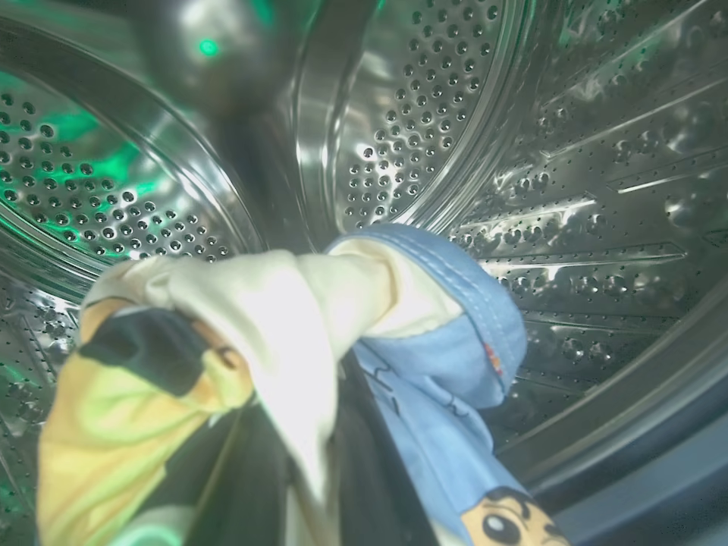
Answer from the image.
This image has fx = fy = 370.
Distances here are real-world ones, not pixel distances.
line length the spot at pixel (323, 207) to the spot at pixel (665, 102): 253 millimetres
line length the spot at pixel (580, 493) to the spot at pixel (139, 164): 345 millimetres
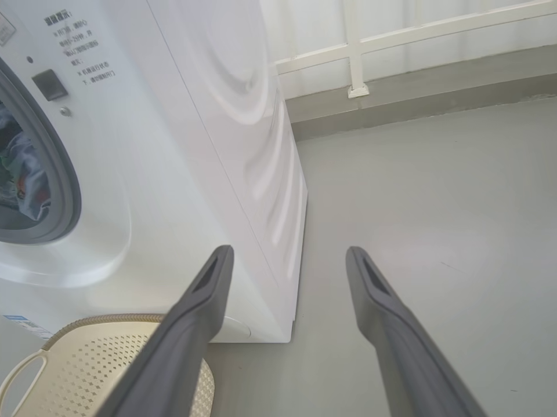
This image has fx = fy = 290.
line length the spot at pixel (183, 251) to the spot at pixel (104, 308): 246 millimetres
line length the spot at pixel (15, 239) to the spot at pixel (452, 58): 1385 millimetres
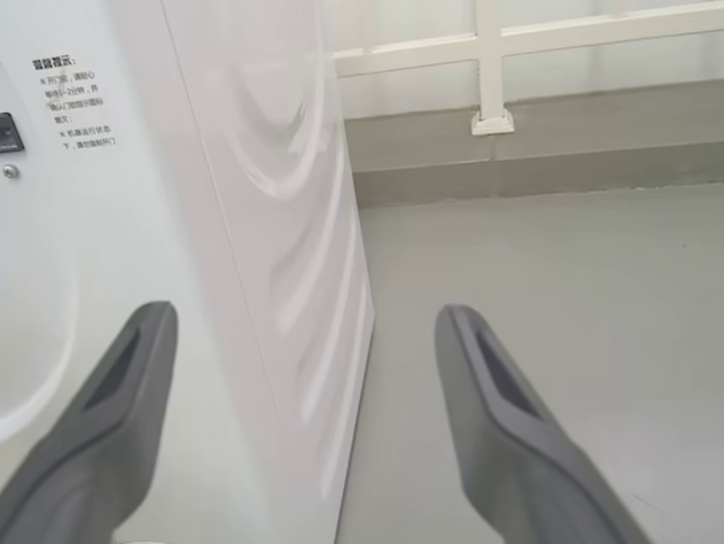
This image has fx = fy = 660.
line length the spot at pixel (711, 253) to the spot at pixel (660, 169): 223 millimetres
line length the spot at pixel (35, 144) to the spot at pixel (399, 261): 774 millimetres
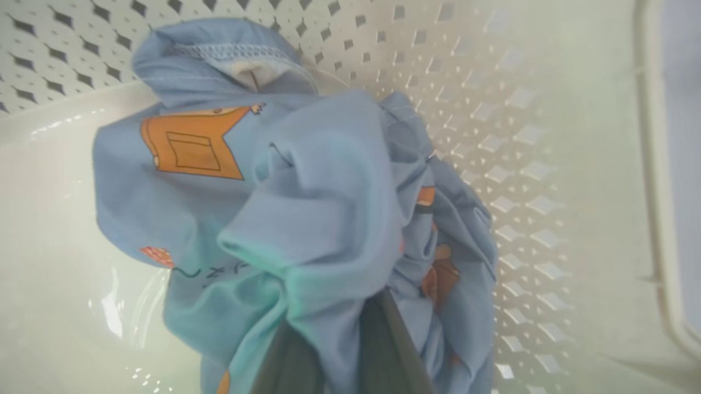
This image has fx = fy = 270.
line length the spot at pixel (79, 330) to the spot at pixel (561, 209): 362 millimetres
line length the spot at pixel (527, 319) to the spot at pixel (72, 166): 338 millimetres
